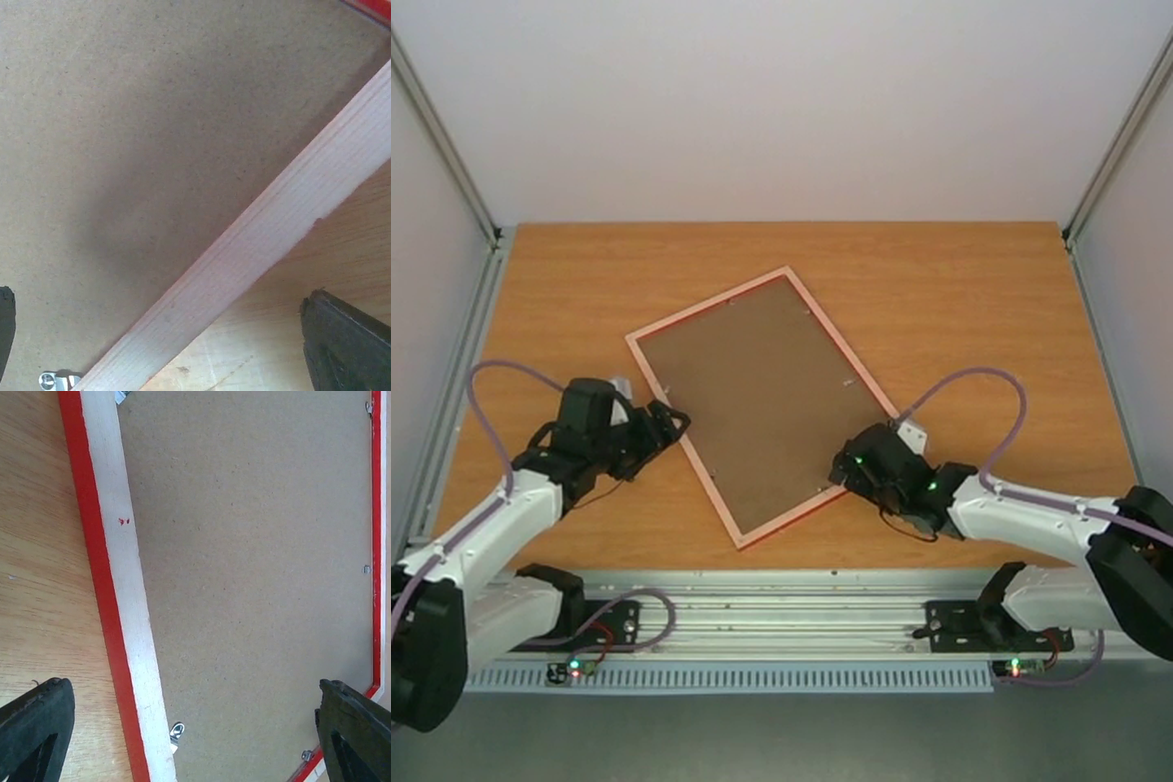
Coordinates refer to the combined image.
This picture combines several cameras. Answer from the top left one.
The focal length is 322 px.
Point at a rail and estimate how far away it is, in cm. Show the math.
Position in the image: (280, 219)
Opposite edges: (245, 210), (287, 251)
Apparent size = sqrt((287 - 245)^2 + (251 - 210)^2) = 59 px
True size: about 1.7 cm
Depth = focal length * true size / apparent size = 322 * 1.7 / 59 = 9.3 cm
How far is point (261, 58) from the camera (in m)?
0.105
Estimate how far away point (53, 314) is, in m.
0.141
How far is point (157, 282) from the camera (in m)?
0.120
